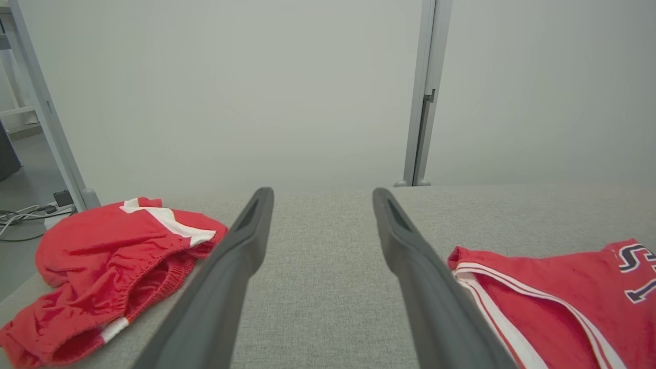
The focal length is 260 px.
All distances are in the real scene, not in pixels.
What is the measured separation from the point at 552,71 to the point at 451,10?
1.051ft

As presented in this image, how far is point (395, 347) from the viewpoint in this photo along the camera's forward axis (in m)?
0.205

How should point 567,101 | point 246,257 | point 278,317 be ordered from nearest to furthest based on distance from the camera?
1. point 246,257
2. point 278,317
3. point 567,101

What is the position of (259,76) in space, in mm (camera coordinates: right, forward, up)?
(-171, 637, 270)

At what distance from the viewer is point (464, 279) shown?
225 mm

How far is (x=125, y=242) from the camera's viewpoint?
28.3cm

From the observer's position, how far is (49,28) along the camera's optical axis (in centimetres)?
57.7

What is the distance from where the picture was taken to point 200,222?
33.8cm

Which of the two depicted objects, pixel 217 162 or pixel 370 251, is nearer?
pixel 370 251

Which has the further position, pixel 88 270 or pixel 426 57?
pixel 426 57

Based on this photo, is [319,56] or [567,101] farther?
[567,101]

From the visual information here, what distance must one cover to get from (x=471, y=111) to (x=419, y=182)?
24.2cm

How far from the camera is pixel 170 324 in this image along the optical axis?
5.7 centimetres

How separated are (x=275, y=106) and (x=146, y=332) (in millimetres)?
558

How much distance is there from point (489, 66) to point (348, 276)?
65.9 centimetres

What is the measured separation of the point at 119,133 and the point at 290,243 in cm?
68.7

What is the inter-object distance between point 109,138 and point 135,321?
2.264ft

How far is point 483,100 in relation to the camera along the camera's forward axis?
0.666 m

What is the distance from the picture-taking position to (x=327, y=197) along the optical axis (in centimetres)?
43.3

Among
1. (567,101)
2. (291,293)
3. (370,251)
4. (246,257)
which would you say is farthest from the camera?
(567,101)

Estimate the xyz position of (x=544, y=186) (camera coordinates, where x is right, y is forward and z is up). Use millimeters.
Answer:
(403, 465, -4)

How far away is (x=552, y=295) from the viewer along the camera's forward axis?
203mm

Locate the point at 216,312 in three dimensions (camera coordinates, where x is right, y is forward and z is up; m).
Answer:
(-0.026, 0.061, -0.030)
